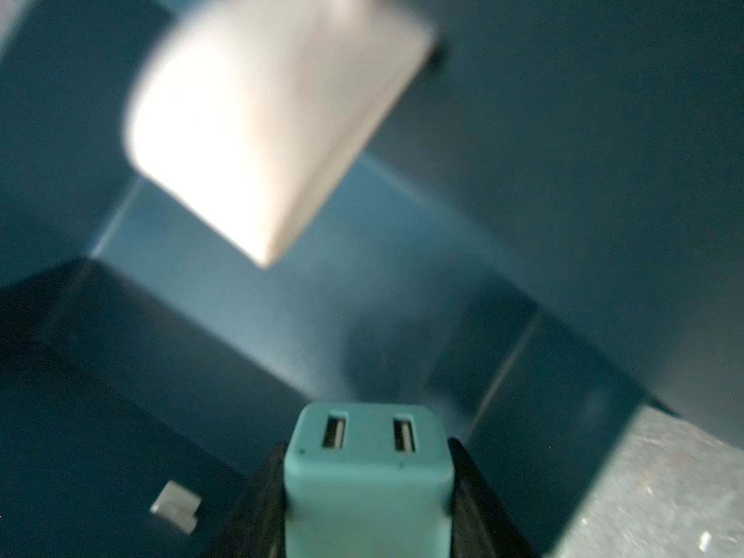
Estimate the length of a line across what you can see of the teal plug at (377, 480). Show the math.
Real span ≈ 3.9 cm
Opposite edges: (284, 480), (453, 480)
Span in the image = 453 − 284 = 169 px
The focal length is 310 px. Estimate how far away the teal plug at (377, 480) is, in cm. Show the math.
Distance from the camera = focal length × real span ÷ span in the image = 310 × 3.9 ÷ 169 = 7.2 cm
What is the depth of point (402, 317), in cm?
13.8
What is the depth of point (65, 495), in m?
0.099
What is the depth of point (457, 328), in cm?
13.9
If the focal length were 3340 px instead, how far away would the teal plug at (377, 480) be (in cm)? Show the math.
Distance from the camera = focal length × real span ÷ span in the image = 3340 × 3.9 ÷ 169 = 77.1 cm
